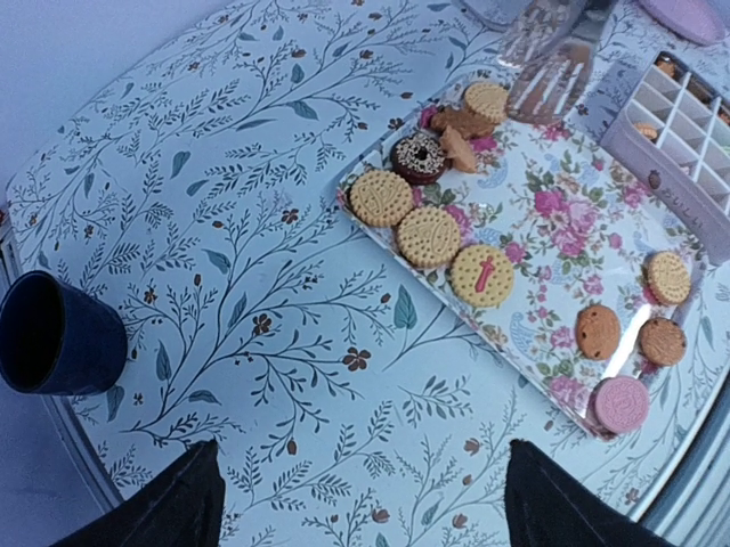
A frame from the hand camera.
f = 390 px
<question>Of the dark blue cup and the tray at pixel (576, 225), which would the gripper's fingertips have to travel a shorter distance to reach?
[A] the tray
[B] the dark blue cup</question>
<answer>B</answer>
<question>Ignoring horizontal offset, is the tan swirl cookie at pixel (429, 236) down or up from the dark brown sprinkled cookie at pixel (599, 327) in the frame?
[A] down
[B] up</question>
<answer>B</answer>
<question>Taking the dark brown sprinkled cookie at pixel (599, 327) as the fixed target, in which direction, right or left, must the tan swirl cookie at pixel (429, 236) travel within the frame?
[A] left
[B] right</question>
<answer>B</answer>
